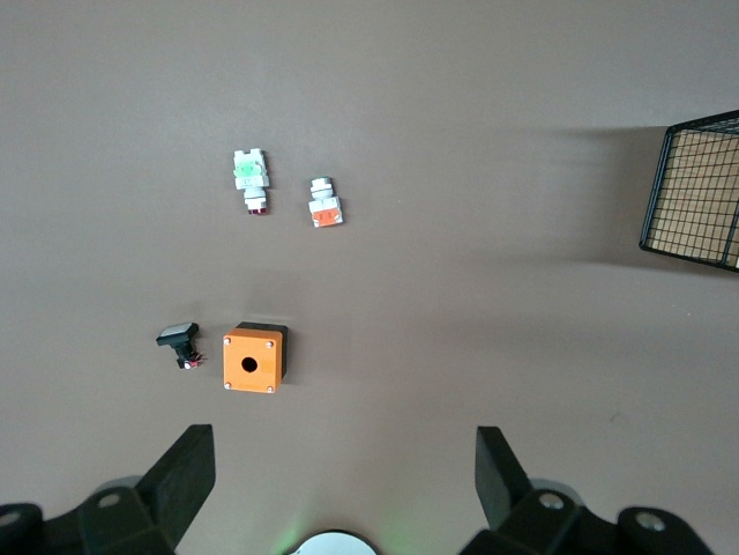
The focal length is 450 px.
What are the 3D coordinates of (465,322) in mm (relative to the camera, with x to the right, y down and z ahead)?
(130, 56, 630)

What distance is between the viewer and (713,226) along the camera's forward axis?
0.545 m

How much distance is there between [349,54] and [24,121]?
0.454 metres

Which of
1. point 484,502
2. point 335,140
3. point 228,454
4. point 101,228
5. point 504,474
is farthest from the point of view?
point 228,454

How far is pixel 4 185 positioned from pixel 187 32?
1.122 feet

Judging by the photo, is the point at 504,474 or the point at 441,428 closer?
the point at 504,474

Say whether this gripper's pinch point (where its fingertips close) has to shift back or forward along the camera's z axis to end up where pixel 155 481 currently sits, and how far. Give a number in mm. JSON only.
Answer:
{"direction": "back", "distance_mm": 49}

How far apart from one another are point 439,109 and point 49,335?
65.8 centimetres

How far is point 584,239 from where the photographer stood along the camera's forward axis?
1.961 feet

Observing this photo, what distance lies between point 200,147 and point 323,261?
0.744 ft

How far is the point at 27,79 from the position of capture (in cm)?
59.7

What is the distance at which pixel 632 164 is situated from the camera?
1.885 feet

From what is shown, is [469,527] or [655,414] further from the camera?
[469,527]

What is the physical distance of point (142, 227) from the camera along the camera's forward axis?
24.76 inches

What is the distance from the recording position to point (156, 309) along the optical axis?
0.653m

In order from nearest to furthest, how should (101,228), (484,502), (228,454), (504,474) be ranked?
1. (504,474)
2. (484,502)
3. (101,228)
4. (228,454)

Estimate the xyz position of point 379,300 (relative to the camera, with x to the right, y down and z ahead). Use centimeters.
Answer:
(0.9, 2.5, 63.1)

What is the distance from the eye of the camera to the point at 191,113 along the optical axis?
59.4 cm

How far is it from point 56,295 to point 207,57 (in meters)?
0.410

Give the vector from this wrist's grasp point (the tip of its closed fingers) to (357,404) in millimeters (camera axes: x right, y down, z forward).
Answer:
(-13, 118, 500)

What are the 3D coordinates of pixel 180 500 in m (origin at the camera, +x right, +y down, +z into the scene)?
(-0.054, 0.061, 0.125)

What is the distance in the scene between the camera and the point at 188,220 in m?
0.623

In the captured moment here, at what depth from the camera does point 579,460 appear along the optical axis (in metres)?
0.662

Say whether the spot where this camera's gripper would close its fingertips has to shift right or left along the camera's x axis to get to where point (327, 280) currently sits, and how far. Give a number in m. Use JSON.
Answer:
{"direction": "left", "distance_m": 0.054}

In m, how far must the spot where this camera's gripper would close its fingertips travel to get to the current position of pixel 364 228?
0.468

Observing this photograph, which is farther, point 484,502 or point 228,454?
point 228,454

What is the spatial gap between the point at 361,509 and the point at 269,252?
42.4 centimetres
